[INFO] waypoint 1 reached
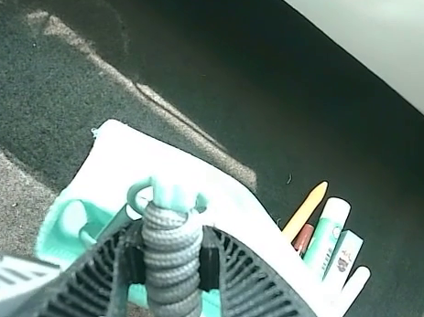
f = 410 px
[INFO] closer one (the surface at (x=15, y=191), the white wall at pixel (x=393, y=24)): surface at (x=15, y=191)
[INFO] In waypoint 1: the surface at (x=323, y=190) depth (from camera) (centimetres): 37.6
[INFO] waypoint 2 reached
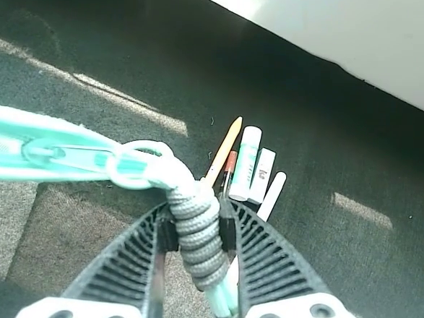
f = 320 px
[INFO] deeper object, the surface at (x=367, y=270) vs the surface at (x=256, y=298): surface at (x=367, y=270)
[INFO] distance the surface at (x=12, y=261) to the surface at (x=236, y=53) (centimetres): 34.0
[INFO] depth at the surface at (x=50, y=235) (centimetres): 30.6
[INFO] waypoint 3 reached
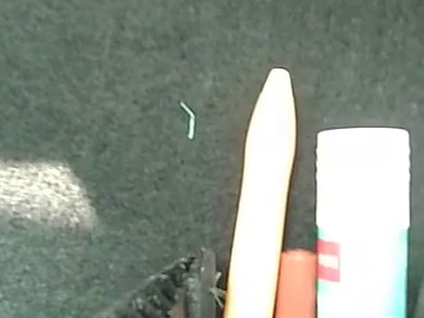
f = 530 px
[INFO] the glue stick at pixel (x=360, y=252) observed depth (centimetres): 10.9
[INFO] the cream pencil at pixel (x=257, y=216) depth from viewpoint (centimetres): 12.4
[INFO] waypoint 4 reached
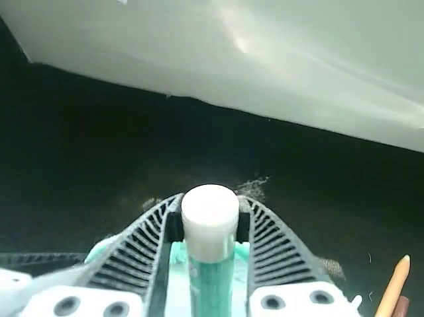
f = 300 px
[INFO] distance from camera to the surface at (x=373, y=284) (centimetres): 29.5
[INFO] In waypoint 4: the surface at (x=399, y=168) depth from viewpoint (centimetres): 38.3
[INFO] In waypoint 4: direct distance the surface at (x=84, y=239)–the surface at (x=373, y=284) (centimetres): 32.1
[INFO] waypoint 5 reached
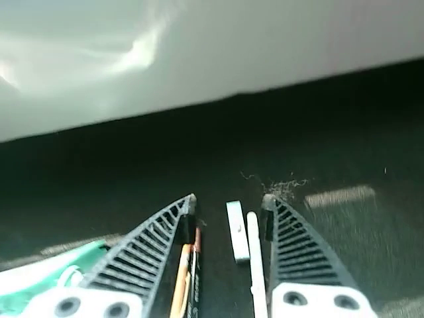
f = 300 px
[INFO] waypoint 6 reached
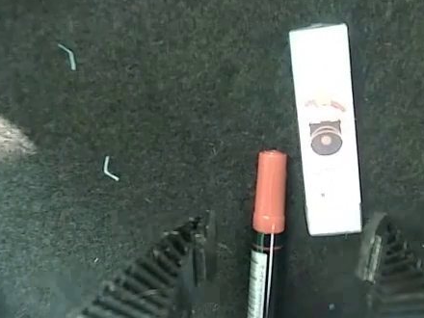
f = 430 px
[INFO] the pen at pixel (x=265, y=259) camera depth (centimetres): 14.6
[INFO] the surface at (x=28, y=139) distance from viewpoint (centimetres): 16.4
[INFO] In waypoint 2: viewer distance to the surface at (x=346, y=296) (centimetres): 34.9
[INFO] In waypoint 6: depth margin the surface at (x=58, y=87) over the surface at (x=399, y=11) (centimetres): 2.1
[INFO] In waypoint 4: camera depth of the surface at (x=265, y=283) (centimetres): 8.5
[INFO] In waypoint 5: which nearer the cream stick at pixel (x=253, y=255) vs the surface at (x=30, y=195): cream stick at pixel (x=253, y=255)
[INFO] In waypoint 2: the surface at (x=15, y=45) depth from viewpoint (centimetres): 36.5
